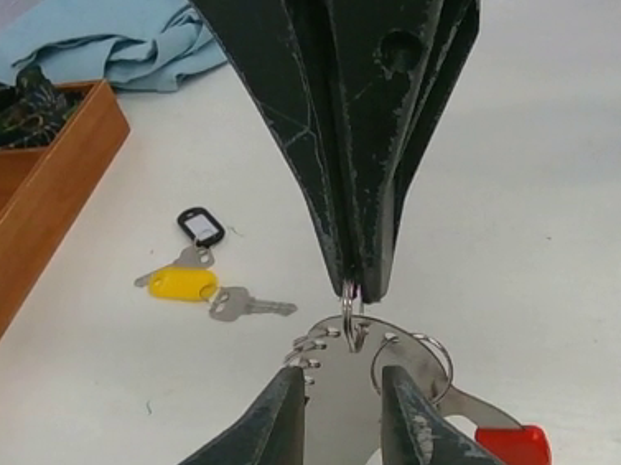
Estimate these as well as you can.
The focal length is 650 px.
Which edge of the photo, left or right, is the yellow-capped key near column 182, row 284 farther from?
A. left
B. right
B. right

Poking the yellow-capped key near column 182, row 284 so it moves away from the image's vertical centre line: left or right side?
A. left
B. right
B. right

